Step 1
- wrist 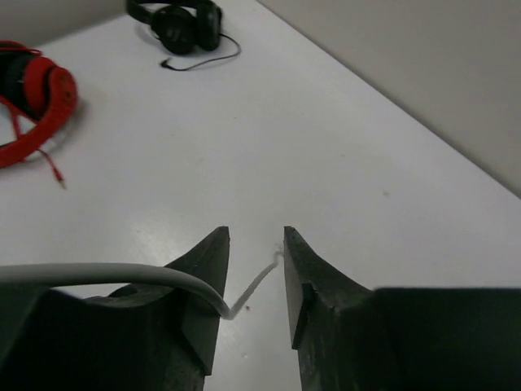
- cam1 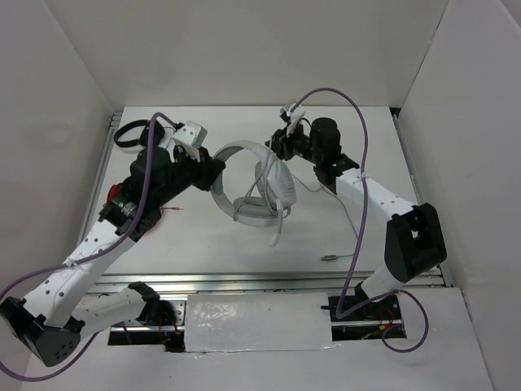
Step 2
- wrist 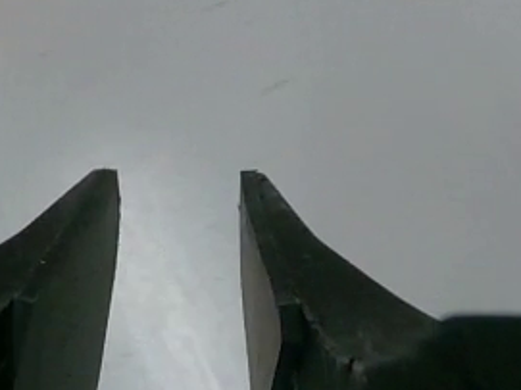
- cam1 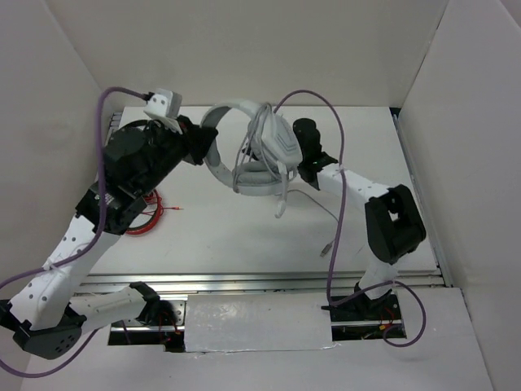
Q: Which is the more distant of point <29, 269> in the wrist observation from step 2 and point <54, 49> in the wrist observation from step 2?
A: point <54, 49> in the wrist observation from step 2
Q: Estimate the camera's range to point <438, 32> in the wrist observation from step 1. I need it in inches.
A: 16.0 in
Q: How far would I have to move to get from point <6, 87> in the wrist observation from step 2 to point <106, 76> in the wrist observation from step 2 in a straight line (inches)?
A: 2.2 in
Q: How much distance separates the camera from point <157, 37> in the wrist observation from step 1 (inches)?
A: 21.4 in
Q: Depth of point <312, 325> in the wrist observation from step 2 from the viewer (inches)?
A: 3.1 in
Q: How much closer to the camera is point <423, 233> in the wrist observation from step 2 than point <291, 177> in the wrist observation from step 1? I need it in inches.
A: 3.0 in
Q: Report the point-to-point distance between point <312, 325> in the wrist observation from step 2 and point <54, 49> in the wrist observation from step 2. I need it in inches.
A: 14.6 in
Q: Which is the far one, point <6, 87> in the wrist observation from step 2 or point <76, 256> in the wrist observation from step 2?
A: point <6, 87> in the wrist observation from step 2
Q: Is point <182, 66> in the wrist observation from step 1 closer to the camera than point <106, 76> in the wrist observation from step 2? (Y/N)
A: N
